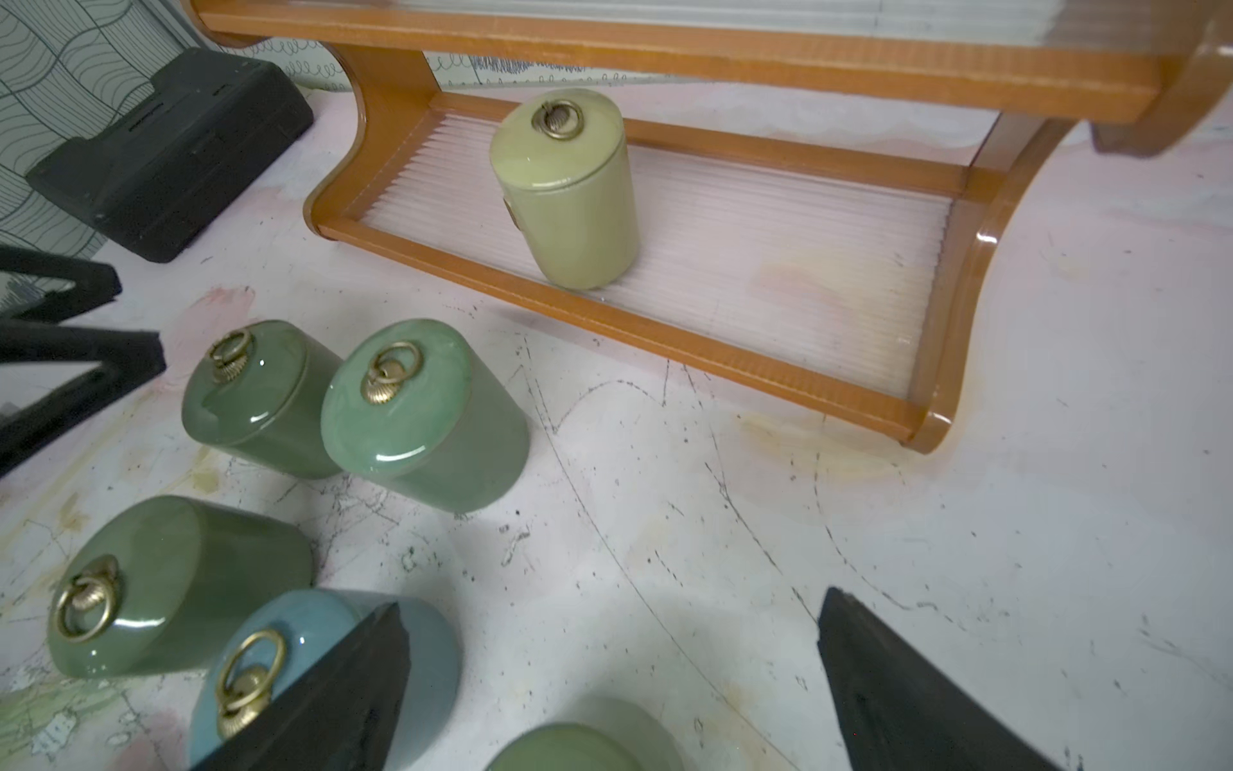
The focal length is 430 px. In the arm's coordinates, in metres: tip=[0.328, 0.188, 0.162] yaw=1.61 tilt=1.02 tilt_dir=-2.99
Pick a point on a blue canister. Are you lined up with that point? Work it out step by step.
Blue canister: pixel (306, 617)
Where the gripper would land if lowered vertically: (662, 644)
Offset right in the image ≈ -0.134 m
Offset up in the image ≈ 0.005 m
Image right, in the arm's axes = (cos(yaw), sin(yaw)) = (cos(1.61), sin(1.61)) = (-0.039, 0.999)
Image up, in the arm's axes = (-sin(yaw), cos(yaw)) = (-0.999, -0.039)
Move = offset right × image right + offset up × image up = -0.134 × (-0.039, 0.999) + 0.005 × (-0.999, -0.039) = (0.000, -0.134) m
New position = tip + move = (0.328, 0.188) + (0.000, -0.134) = (0.328, 0.054) m
Length of the move = √(0.000² + (-0.134)²) = 0.134 m
Lined up (within 0.02 m)? 0.134 ≥ 0.02, so no
